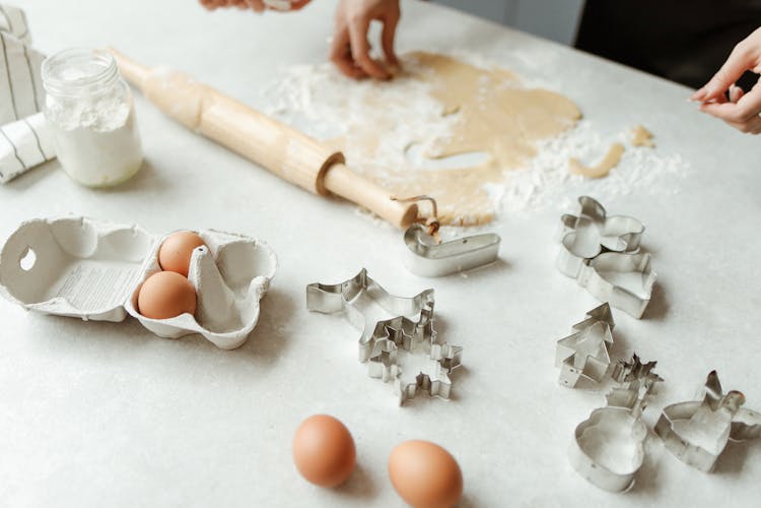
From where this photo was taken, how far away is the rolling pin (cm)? about 96.2 cm
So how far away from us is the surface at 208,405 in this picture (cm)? about 79.6 cm
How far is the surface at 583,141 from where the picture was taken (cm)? about 102.1 cm
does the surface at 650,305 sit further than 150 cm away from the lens no
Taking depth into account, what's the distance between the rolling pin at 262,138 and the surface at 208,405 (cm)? about 27.7 cm
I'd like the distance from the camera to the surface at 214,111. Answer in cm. about 98.6 cm
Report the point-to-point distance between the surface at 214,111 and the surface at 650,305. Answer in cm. about 43.3 cm
